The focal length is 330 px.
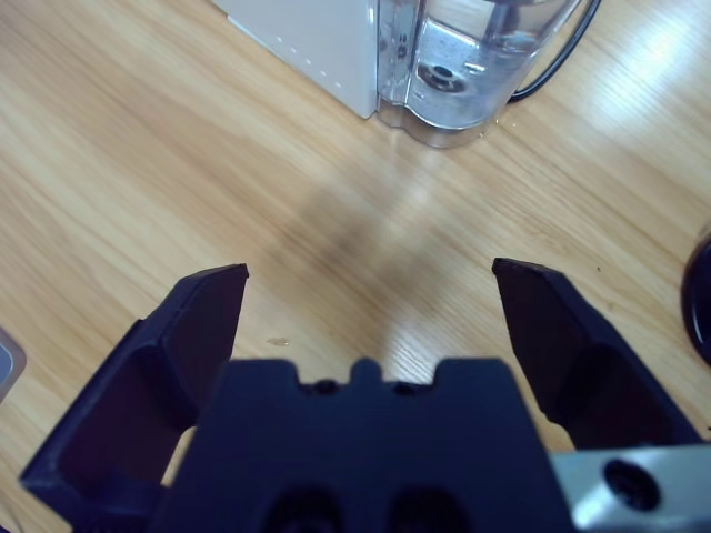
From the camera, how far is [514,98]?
0.709ft

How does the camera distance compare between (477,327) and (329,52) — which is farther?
(477,327)

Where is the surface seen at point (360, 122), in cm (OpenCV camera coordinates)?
(-0.3, -10.8, 22.3)

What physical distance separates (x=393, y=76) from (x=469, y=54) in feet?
0.168

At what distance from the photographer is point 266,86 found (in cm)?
22.5

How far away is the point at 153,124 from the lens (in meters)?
0.226

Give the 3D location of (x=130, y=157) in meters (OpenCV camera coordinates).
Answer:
(-0.161, -0.086, 0.225)

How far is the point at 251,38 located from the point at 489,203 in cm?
20.0

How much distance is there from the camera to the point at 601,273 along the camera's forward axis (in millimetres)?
214

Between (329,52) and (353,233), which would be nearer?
(329,52)

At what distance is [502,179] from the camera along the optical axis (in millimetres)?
219

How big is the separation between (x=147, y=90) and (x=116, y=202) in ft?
0.268

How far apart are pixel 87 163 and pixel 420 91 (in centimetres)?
22.9

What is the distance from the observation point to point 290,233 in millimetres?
220

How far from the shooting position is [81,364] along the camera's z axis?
0.219 metres

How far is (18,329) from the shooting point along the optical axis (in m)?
0.221

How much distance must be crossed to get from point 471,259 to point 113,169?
0.251m

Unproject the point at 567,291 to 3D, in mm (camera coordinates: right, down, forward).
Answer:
(54, 2, 87)

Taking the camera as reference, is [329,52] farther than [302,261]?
No

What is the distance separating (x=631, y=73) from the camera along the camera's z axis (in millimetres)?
219

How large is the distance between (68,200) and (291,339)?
0.603 ft
